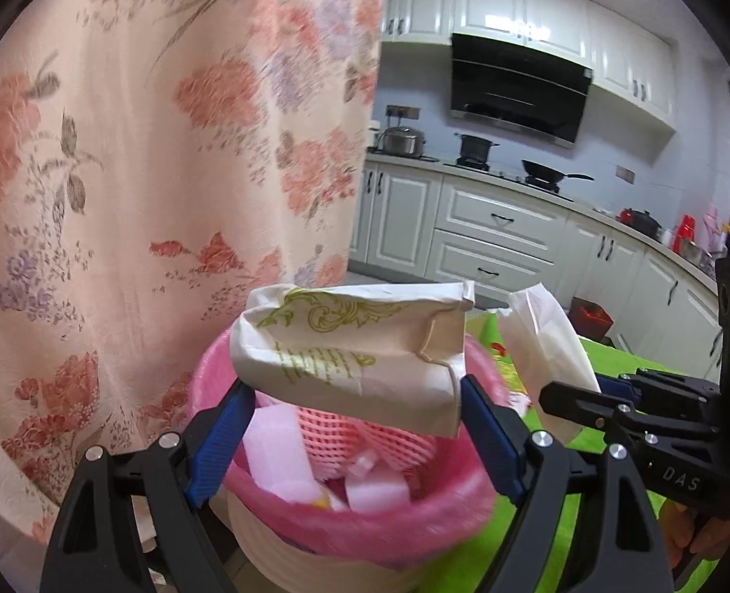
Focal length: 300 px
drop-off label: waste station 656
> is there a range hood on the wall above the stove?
yes, there's a black range hood mounted above the stove.
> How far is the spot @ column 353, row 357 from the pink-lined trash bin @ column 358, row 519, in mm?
about 82 millimetres
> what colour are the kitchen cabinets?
the kitchen cabinets are white.
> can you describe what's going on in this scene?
a gripper with blue pads is holding a crumpled white paper item with a green-gold print above a trash bin lined with a pink bag. a flowery curtain hangs on the left, and there's a kitchen with pots on the counter in the background.
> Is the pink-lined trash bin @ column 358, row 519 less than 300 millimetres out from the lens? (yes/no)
yes
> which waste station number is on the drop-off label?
it's waste station 656.
